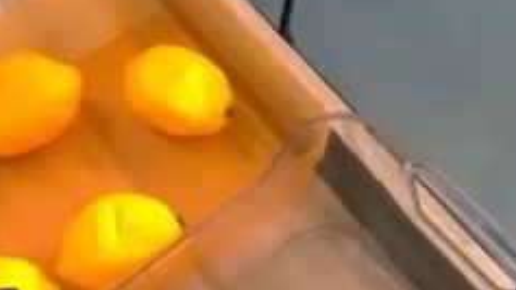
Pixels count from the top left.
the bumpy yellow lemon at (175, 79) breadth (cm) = 6
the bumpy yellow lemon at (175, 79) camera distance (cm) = 42
